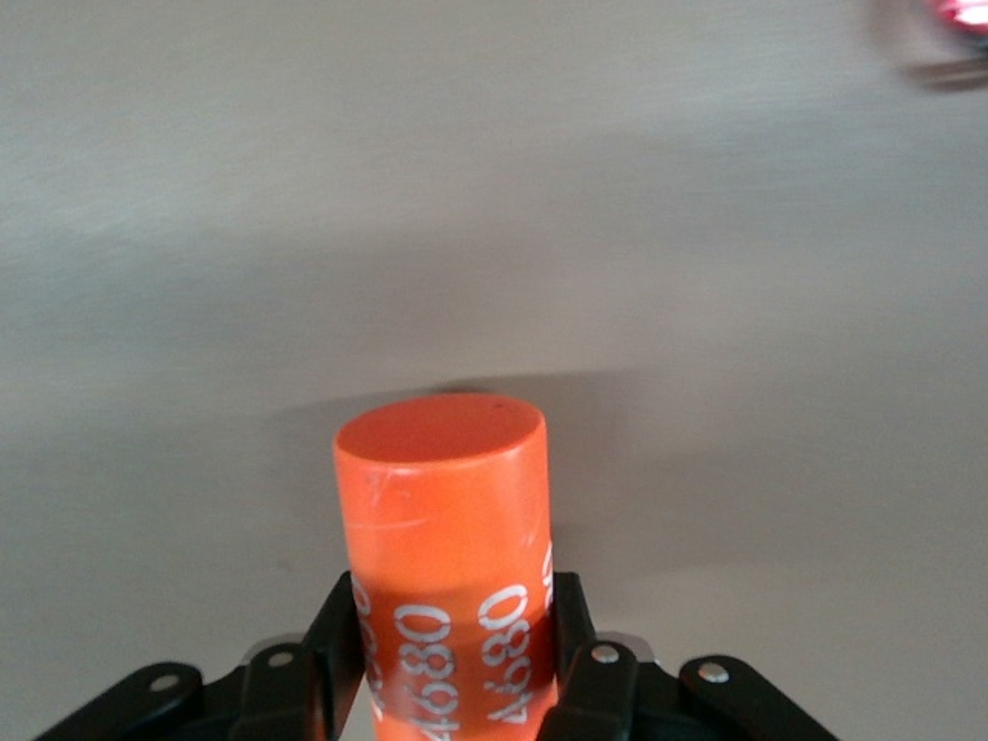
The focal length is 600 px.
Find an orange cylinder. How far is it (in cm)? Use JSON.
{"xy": [440, 474], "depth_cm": 11.1}
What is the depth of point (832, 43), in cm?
14.0
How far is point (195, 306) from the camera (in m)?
0.158
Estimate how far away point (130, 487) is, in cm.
17.3
